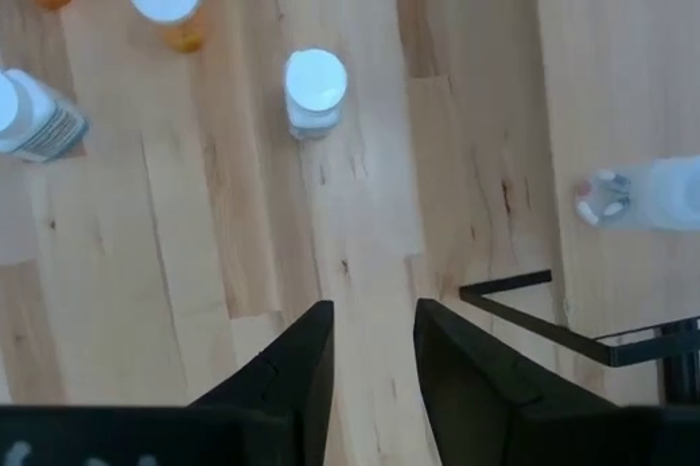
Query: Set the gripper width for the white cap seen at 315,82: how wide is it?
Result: 38 mm
